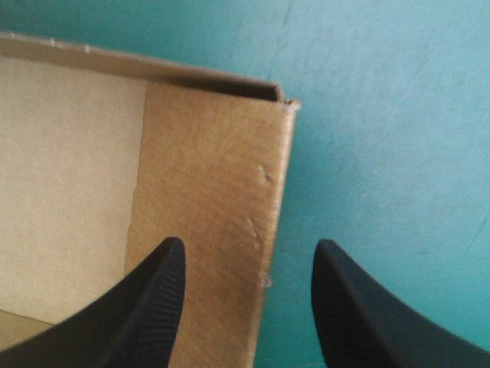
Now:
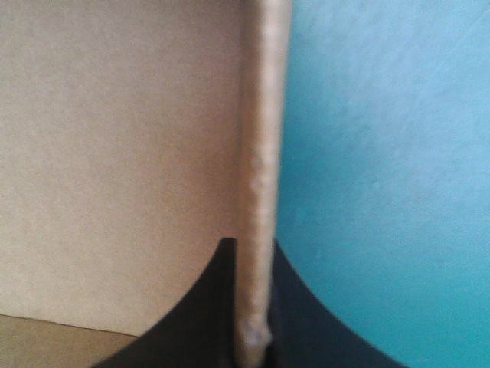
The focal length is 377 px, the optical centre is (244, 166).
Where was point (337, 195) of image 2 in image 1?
[335, 206]
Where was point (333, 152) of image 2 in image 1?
[328, 174]
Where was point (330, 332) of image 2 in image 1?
on the gripper
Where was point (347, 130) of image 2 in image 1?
[336, 157]
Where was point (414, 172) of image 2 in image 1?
[390, 183]
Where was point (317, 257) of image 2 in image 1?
hidden
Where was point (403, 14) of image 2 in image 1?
[364, 75]
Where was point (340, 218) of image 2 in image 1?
[340, 224]
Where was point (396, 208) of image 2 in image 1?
[381, 212]
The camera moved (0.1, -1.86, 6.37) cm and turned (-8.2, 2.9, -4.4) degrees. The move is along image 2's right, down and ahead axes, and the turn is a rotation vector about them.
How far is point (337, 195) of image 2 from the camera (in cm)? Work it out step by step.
Same point in image 1: (335, 206)
Lens distortion: small
With the camera's turn undone = (335, 206) rotated by (8.2, -2.9, 4.4) degrees = (313, 158)
Parallax in y = 158 − 195 = -37 px
Pixels from centre = 158 − 166 = -8 px
Depth = (focal length × move down − pixels from centre × move ahead) ÷ parallax = (377 × (-1.86) − (-8) × 6.37) ÷ (-37) = (-701.22 − (-50.96)) ÷ (-37) = -650.26 ÷ (-37) = 17.6 cm
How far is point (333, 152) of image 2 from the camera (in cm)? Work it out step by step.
Same point in image 1: (328, 174)
Lens distortion: small
With the camera's turn undone = (328, 174) rotated by (8.2, -2.9, 4.4) degrees = (310, 126)
Parallax in y = 126 − 152 = -26 px
Pixels from centre = 126 − 166 = -40 px
Depth = (focal length × move down − pixels from centre × move ahead) ÷ parallax = (377 × (-1.86) − (-40) × 6.37) ÷ (-26) = (-701.22 − (-254.8)) ÷ (-26) = -446.42 ÷ (-26) = 17.2 cm
